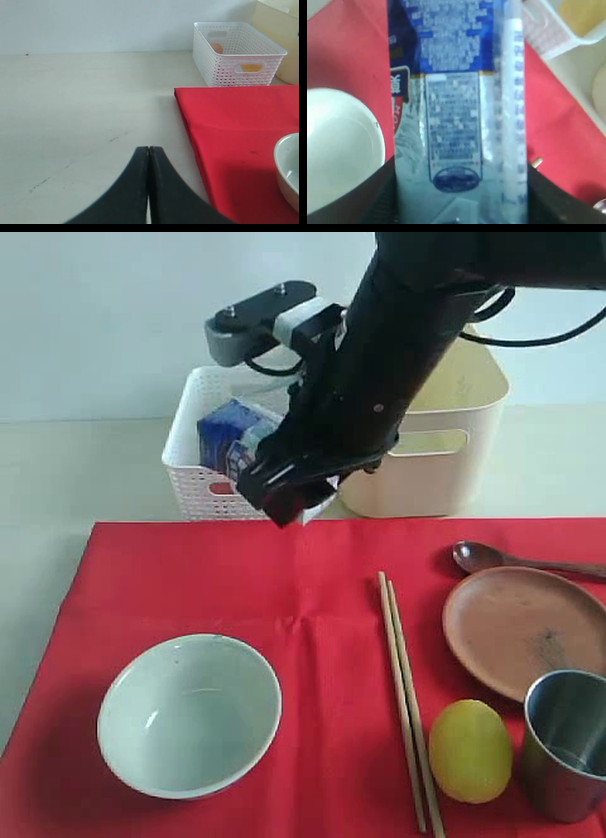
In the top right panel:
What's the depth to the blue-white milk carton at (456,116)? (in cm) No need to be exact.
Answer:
Roughly 6 cm.
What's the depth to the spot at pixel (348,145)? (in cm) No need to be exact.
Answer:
Roughly 27 cm.
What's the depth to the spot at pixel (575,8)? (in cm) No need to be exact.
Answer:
Roughly 28 cm.
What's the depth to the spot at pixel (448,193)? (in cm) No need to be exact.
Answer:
Roughly 7 cm.
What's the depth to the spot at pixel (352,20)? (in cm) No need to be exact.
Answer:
Roughly 28 cm.
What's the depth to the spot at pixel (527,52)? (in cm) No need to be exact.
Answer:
Roughly 28 cm.
